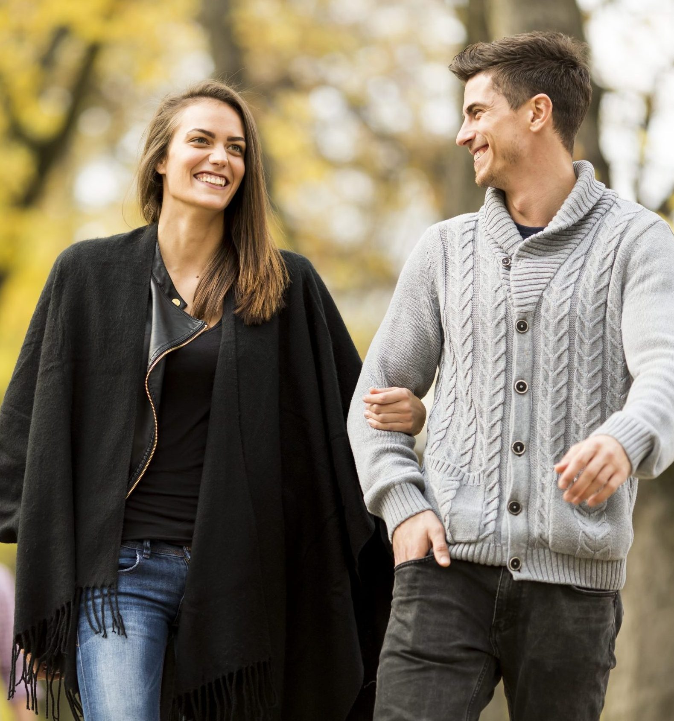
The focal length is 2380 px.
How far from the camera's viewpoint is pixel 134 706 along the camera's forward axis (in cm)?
716

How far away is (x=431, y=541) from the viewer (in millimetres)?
6645

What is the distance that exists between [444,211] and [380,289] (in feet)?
47.5

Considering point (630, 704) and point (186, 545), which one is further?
point (630, 704)

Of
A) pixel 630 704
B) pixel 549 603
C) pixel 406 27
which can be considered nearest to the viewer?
pixel 549 603

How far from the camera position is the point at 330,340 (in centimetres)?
837

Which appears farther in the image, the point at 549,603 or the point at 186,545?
the point at 186,545

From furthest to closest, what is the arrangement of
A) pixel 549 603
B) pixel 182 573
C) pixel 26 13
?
pixel 26 13 > pixel 182 573 > pixel 549 603

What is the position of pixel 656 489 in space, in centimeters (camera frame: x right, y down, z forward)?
(180, 73, 1341)

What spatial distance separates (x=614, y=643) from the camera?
661 cm

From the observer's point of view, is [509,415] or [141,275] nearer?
[509,415]

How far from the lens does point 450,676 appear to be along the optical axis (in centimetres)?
645

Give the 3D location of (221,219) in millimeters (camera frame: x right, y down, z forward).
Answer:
(-411, -504, 8484)

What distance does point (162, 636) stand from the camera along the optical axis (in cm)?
759

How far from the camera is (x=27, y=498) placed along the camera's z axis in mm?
7648

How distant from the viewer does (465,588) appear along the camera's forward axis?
653 centimetres

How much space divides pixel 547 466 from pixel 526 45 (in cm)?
135

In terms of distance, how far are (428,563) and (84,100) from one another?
20.1 meters

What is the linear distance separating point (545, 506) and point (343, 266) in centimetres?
2382

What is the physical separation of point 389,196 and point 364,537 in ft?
68.9

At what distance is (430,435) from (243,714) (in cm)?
137

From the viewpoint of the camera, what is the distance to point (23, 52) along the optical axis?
24.2m

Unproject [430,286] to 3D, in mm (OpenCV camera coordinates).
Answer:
(280, -221, 7121)
